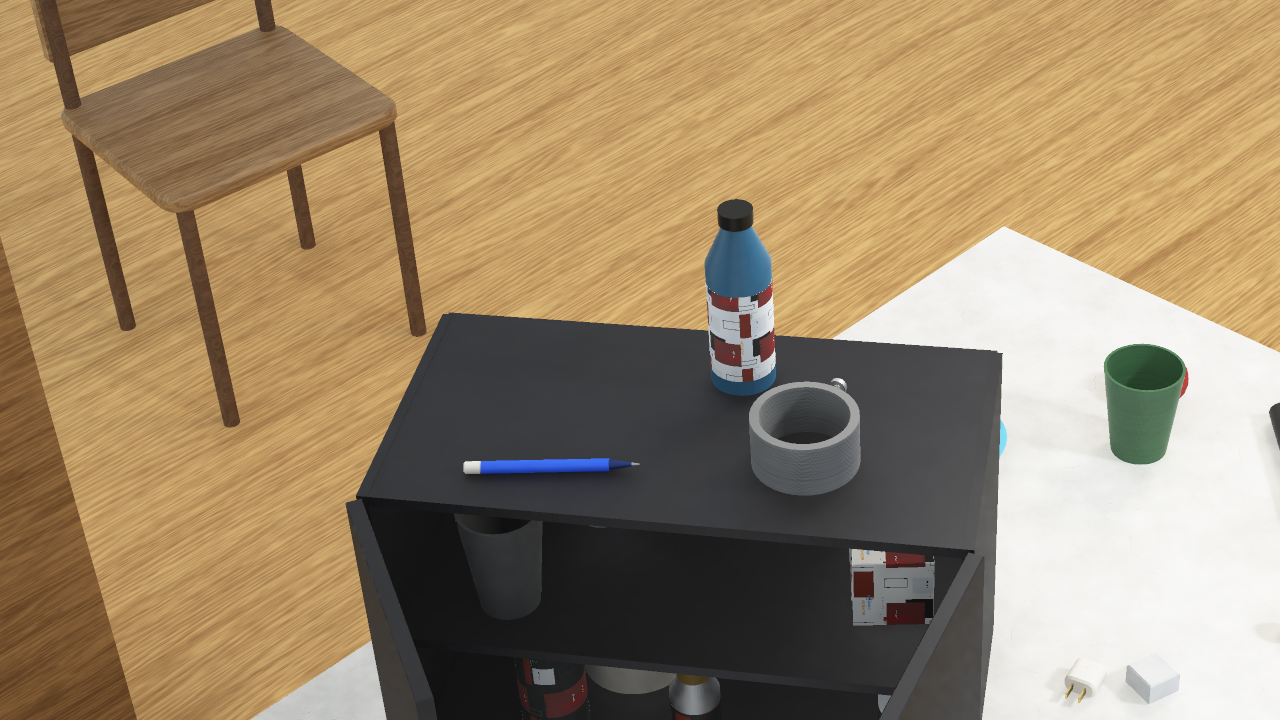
* **the cup at 504,563 ↔ the point at 373,372 distance (centimetres):** 202
* **3D dist the bottle at 740,304 to the point at 637,706 (centimetres):** 44
* **depth reading for the bottle at 740,304 (centimetres):** 192
* **the cup at 504,563 z distance from camera (centimetres):** 195
* **the point at 558,702 range from camera (centimetres):** 206
* **range offset the point at 373,372 behind the point at 637,706 (centimetres):** 181
* **the point at 945,14 camera range (centimetres):** 482
